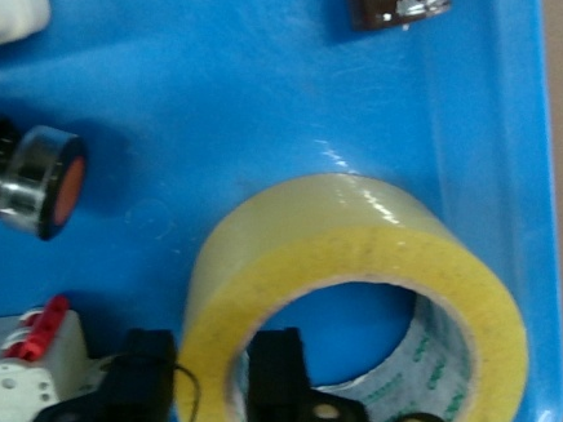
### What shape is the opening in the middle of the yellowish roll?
Round

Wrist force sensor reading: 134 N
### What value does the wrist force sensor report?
The wrist force sensor reports 134 N.

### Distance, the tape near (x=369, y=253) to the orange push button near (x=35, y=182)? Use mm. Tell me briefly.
Looks like 98 mm.

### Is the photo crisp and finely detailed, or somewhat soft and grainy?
The photo is somewhat soft and grainy.

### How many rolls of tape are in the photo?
One

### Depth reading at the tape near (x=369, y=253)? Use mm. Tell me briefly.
Approximately 140 mm.

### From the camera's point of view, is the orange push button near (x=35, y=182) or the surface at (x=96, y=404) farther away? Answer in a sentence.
The orange push button near (x=35, y=182) is farther.

